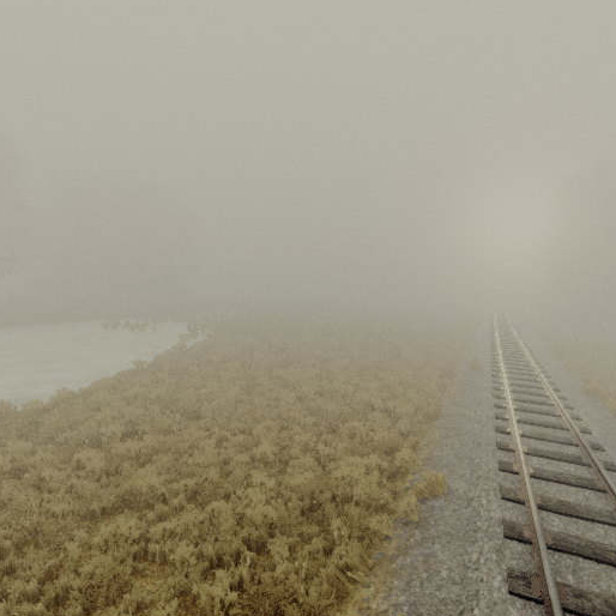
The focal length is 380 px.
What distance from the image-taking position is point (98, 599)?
5.05 metres

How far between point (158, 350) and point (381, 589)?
21.9 m

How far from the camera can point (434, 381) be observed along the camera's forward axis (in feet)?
55.3

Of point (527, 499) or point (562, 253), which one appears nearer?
point (527, 499)

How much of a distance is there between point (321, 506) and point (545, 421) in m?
7.89

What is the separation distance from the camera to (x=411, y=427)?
11.4 metres

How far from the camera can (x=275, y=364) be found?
729 inches

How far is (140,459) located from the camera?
9001mm

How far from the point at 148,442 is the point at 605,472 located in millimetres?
10157

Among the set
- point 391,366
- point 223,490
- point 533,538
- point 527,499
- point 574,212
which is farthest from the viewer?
point 574,212

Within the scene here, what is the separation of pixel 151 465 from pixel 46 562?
3.36 meters

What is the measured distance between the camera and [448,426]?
11.1 meters

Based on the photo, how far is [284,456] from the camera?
30.9 feet

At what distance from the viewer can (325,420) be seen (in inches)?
439

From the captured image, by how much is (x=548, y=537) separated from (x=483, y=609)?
205cm

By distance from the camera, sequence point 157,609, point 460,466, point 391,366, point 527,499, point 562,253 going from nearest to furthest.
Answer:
point 157,609 → point 527,499 → point 460,466 → point 391,366 → point 562,253

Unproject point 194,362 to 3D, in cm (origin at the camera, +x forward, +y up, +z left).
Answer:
(1830, -268, 536)

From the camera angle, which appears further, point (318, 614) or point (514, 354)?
point (514, 354)
